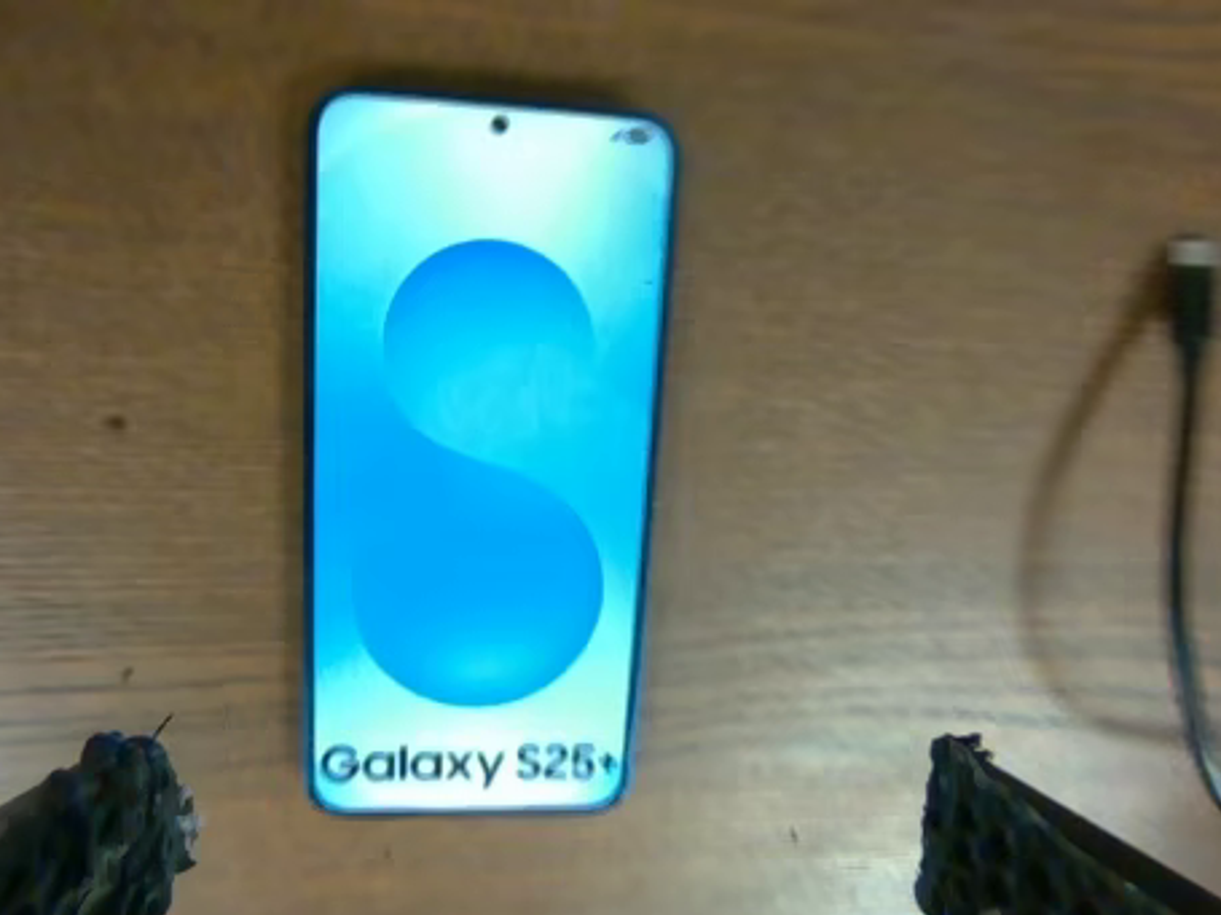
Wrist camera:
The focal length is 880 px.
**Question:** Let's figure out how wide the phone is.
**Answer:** 2.9 inches

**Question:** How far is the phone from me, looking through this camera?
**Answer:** 7.1 inches

